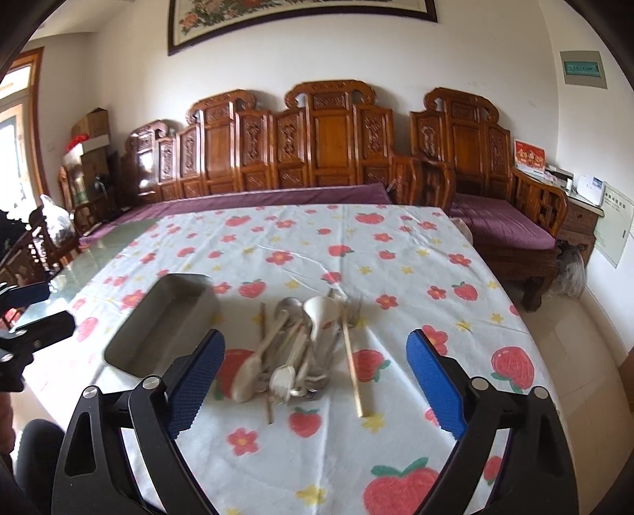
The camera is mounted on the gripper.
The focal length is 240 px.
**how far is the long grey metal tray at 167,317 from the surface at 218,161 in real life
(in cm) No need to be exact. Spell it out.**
one hundred thirty centimetres

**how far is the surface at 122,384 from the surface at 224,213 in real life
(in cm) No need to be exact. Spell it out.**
sixty-four centimetres

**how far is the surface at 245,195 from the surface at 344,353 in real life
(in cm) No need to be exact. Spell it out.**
one hundred twenty-two centimetres

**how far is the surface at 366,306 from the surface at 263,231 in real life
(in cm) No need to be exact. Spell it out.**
thirty-six centimetres

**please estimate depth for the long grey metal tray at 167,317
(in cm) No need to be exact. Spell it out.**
thirty-six centimetres

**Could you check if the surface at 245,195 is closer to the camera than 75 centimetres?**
no

